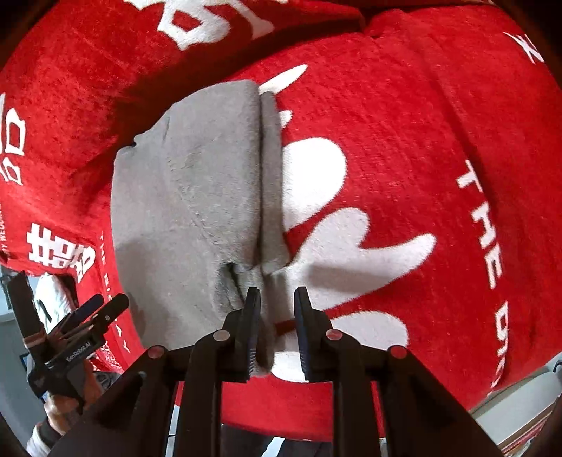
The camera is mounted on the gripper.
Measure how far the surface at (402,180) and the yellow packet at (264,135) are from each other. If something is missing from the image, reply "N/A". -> N/A
Locate any garment and estimate the distance from the camera (metres). If something is missing from the image, reply "N/A". -> (185,196), 0.166 metres
does the camera sit more than 0.06 metres from the surface at (357,226)
Answer yes or no. -> yes
